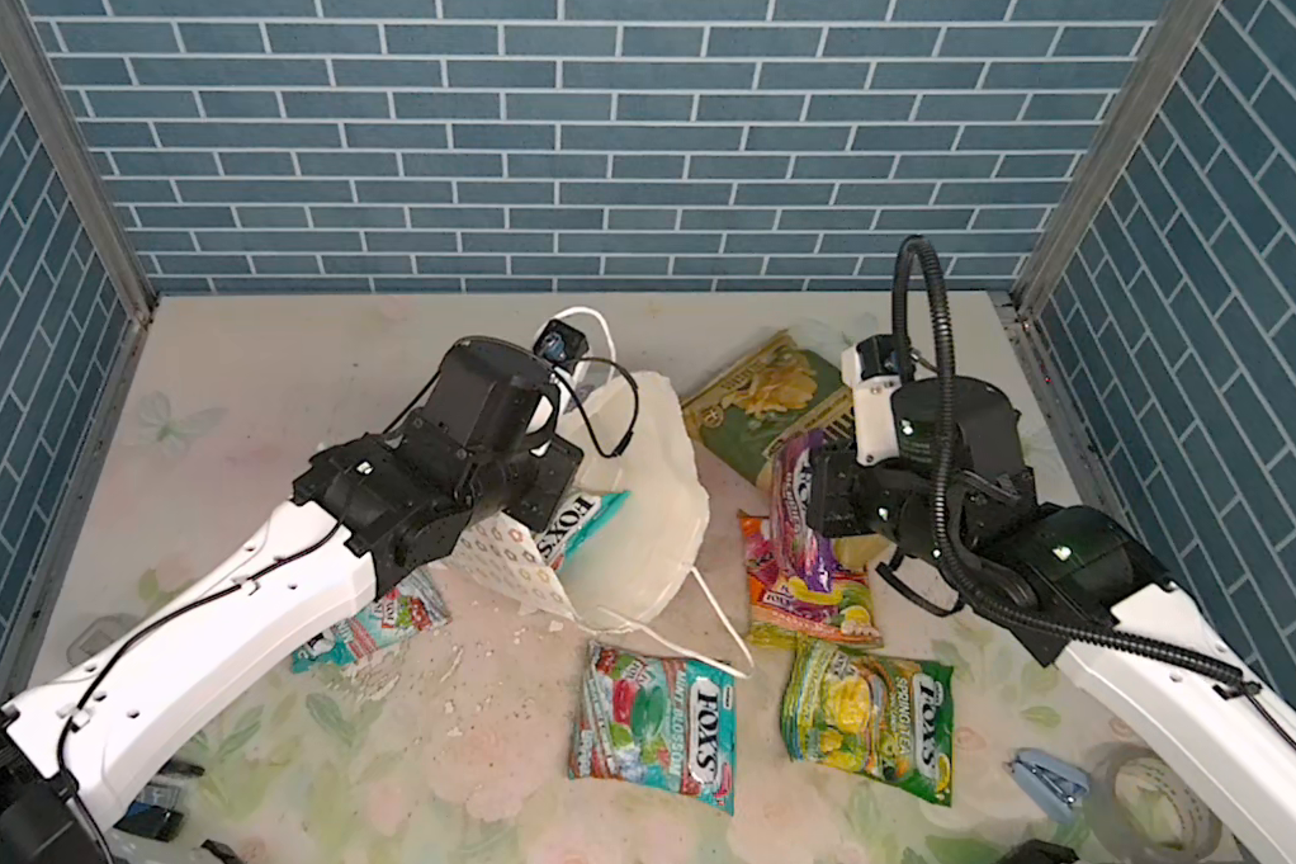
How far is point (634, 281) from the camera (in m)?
1.25
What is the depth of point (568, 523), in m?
0.92
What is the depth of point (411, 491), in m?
0.53
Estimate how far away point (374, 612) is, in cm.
91.5
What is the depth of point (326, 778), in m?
0.85
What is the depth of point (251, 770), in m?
0.85
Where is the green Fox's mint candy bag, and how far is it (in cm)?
(416, 608), 92.7 cm
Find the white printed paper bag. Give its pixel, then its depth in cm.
(635, 576), 88.1 cm
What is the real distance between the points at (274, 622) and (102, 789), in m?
0.10
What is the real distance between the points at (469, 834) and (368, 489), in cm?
44.2
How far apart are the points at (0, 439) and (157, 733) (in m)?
0.65
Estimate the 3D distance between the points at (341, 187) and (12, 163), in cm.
35.1
